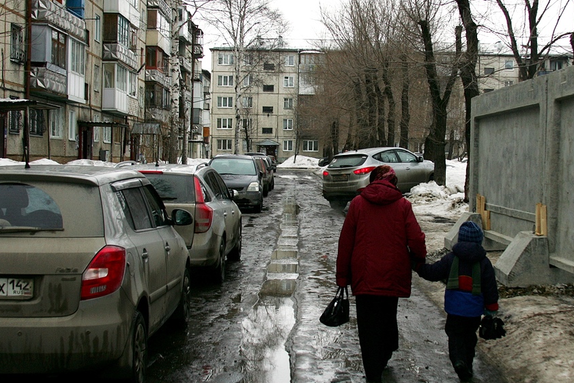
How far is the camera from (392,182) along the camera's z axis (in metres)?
5.10

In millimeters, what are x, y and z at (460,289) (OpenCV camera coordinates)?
(1299, 731, 4913)

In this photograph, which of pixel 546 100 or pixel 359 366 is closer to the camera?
pixel 359 366

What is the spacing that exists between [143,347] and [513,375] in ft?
9.39

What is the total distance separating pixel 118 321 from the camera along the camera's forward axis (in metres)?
4.25

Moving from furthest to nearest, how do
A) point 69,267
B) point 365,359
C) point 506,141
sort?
point 506,141, point 365,359, point 69,267

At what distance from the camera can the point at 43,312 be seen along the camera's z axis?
413 cm

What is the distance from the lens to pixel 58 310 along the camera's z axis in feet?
13.6

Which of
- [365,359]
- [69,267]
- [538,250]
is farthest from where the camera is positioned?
[538,250]

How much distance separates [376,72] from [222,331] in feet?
80.5

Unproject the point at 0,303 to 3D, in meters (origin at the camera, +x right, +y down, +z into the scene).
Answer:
(-1.73, 0.67, 4.13)

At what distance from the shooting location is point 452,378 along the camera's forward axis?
512cm

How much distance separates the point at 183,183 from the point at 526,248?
4.41 meters

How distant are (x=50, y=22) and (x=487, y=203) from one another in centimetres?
2510

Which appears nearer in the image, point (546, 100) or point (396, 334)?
point (396, 334)

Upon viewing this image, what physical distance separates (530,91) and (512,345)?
3.49 metres

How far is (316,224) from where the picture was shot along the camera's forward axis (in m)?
16.4

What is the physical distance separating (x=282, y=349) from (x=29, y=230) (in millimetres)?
2504

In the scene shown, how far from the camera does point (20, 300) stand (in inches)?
163

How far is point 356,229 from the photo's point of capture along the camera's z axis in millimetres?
5030

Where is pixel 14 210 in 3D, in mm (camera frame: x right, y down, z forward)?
(-1746, 120, 4373)

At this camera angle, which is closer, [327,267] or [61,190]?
[61,190]

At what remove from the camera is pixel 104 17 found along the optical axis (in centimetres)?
4076
